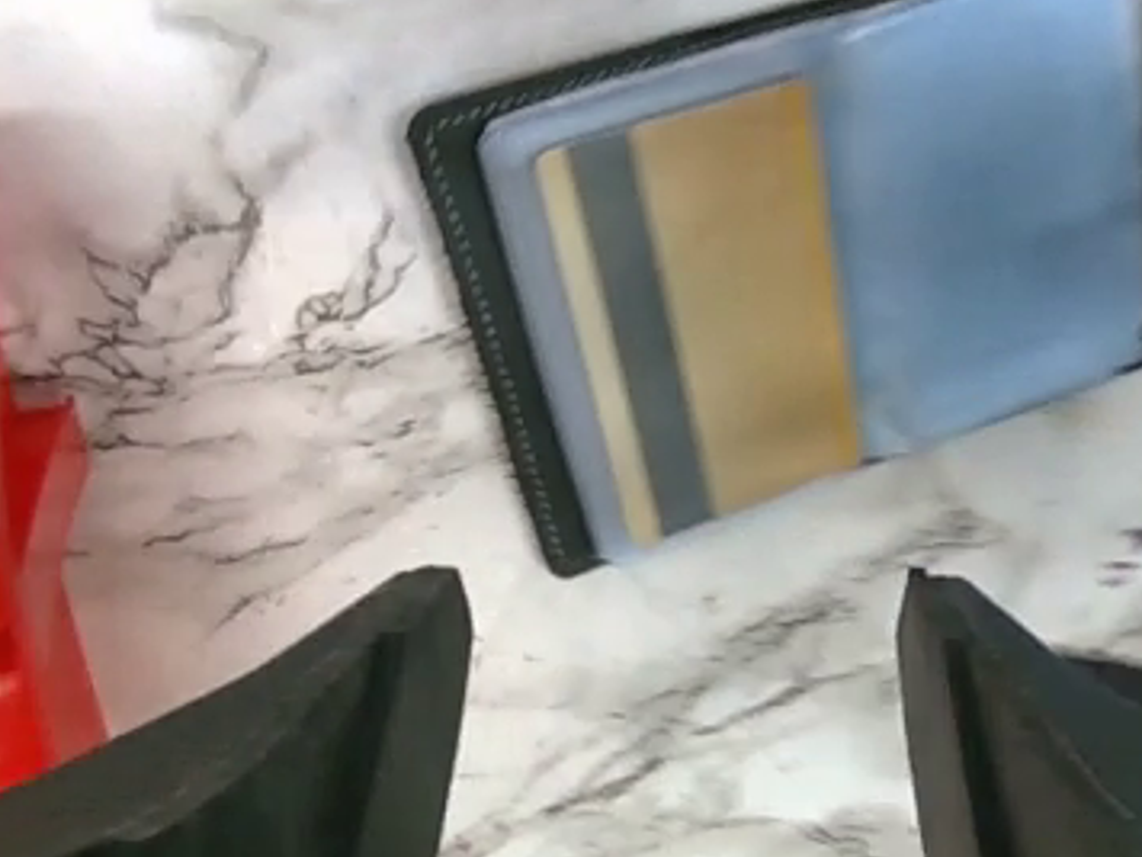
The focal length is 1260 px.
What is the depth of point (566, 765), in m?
0.303
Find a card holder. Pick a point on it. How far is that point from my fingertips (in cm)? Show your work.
Where the fingertips would meet: pixel (681, 602), depth ≈ 14.9 cm
Card holder: pixel (787, 248), depth ≈ 24.9 cm
Forward = object depth - fingertip depth = 24.9 - 14.9 = 10.0 cm
Right of the fingertips ≈ 1.6 cm
Down from the fingertips ≈ -5.7 cm
Total distance = sqrt(forward^2 + right^2 + down^2) = sqrt(10.0^2 + 1.6^2 + (-5.7)^2) = 11.6 cm
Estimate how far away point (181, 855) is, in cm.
7.4
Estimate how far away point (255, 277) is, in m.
0.232
